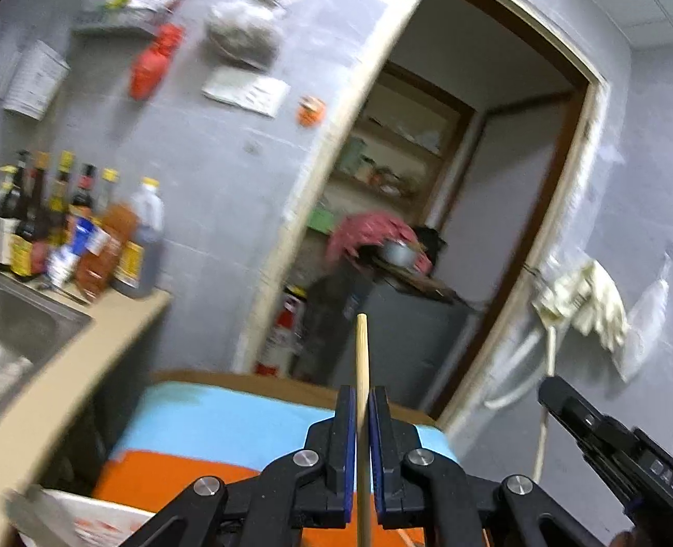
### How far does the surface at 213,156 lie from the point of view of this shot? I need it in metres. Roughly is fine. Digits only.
0.65

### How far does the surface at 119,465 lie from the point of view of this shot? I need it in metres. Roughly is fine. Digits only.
0.25

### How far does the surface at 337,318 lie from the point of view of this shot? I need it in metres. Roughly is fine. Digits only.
1.44

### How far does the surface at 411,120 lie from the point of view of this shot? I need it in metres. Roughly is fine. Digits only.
1.98

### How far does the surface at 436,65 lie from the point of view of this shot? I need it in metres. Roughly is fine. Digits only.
1.75

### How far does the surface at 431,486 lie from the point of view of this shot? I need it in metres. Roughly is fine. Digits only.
0.06

